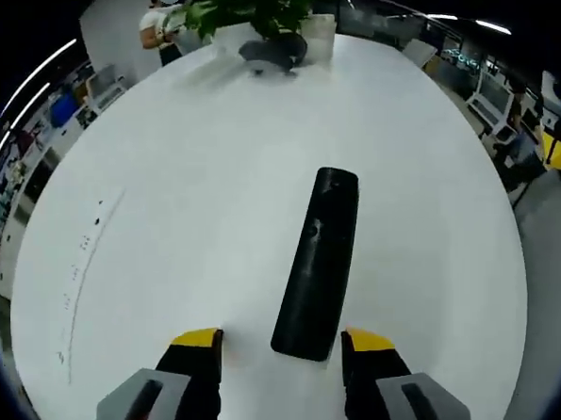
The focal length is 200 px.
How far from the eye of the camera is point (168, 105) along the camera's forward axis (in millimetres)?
327

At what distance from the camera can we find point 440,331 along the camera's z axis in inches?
4.17

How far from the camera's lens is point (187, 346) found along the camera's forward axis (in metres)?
0.073

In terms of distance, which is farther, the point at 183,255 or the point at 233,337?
the point at 183,255

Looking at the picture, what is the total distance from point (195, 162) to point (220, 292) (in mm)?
153

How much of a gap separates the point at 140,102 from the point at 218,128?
0.380 meters

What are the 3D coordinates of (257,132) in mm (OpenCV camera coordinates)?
(-28, -98, 237)

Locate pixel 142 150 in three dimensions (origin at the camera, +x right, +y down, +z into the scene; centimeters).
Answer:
(-21.5, -10.0, 24.9)

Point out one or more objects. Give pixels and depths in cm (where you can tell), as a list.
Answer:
- white table (199, 197): 18.8 cm
- potted plant (260, 13)
- remote (318, 264): 13.7 cm

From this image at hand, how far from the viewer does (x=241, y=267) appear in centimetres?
14.9

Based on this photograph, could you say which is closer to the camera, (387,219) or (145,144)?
(387,219)

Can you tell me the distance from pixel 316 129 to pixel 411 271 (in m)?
0.194

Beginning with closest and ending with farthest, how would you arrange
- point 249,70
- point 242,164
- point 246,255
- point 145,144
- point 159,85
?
point 246,255, point 242,164, point 145,144, point 249,70, point 159,85

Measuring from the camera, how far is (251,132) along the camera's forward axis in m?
0.238

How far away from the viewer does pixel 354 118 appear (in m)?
0.251

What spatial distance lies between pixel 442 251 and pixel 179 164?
306mm

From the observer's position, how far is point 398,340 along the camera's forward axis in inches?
4.32

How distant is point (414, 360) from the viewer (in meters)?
0.098
